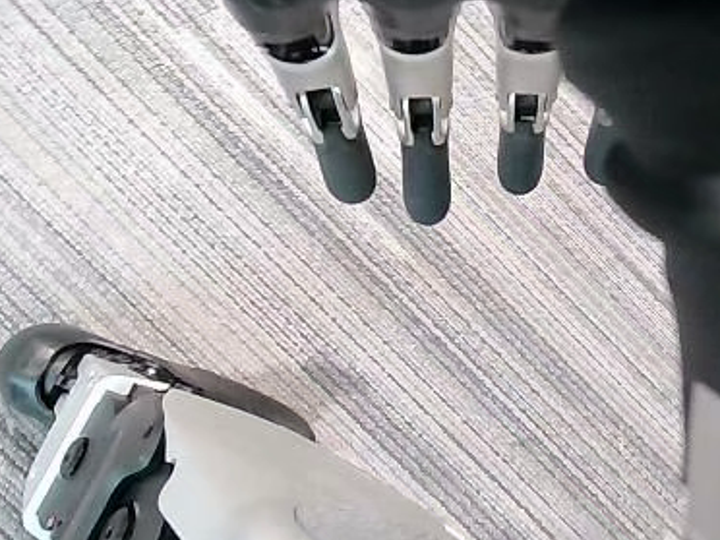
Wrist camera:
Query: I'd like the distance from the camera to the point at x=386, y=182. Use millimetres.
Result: 499 millimetres
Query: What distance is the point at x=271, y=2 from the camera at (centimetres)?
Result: 9.1 centimetres
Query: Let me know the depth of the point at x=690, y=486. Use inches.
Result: 2.8 inches
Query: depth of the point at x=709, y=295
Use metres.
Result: 0.056 metres
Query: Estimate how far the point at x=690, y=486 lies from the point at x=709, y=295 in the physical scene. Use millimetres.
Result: 33 millimetres
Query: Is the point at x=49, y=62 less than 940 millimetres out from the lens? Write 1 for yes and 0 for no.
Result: 1
